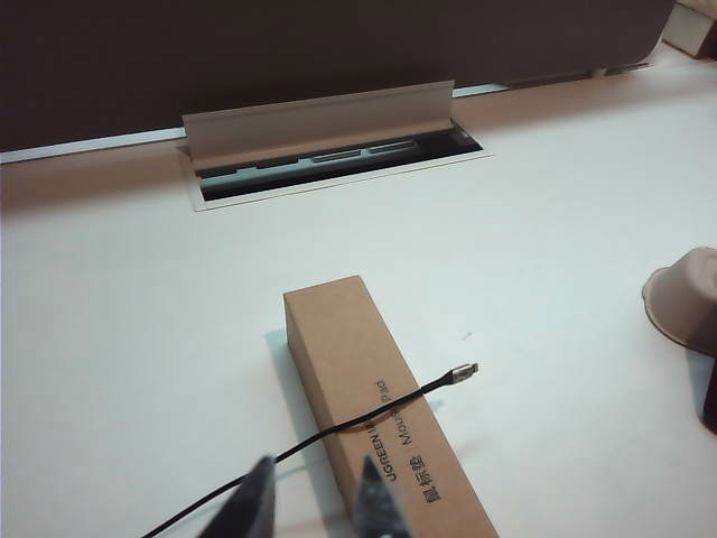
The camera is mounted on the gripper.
Range to the point at (12,283)? Measure in mm. Answer in a sentence. -> The camera's distance to the point at (12,283) comes out to 476 mm.
Is the point at (562,405) further away from the camera than the cardboard box at (380,416)? Yes or no? -> yes
What's the depth to the point at (449,214)? Measure in mm. Answer in a sentence. -> Looking through the camera, the point at (449,214) is about 593 mm away.
what's the real distance the point at (449,214) to the point at (562,405)
Measure in mm. Answer in a sentence. -> Going straight from the point at (449,214) to the point at (562,405) covers 254 mm.
